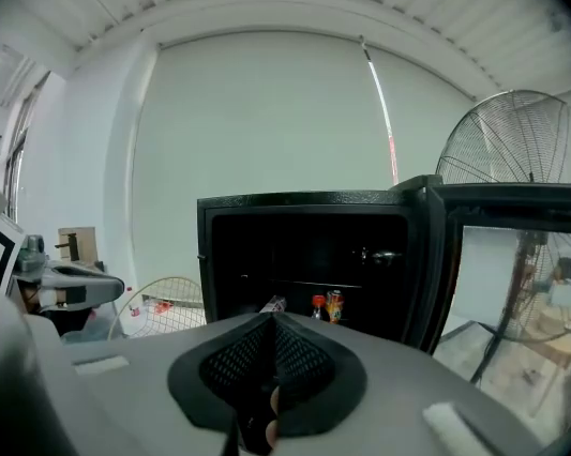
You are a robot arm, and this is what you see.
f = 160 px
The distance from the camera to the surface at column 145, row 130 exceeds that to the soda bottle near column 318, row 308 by 41.6 cm.
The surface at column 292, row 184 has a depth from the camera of 88.9 cm.
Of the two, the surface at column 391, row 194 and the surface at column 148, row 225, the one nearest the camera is the surface at column 391, row 194.
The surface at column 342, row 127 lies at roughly 90.0 cm from the camera.
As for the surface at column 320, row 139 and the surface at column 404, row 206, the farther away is the surface at column 320, row 139.
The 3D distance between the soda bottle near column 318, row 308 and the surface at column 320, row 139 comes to 90.3 cm.
